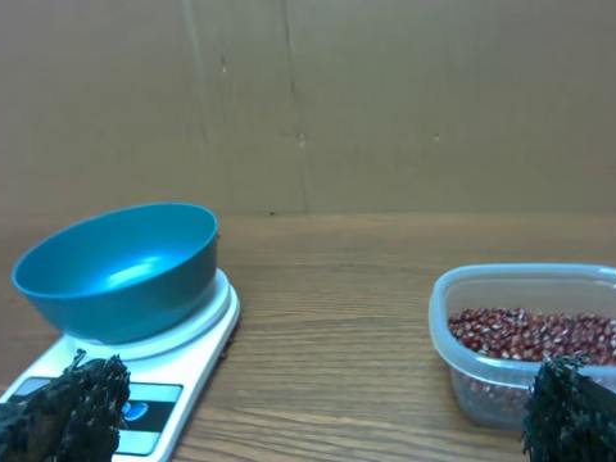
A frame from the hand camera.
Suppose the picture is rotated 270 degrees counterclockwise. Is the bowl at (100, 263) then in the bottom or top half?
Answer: top
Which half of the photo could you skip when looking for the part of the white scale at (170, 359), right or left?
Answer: right
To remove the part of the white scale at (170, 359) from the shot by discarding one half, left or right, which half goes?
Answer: left
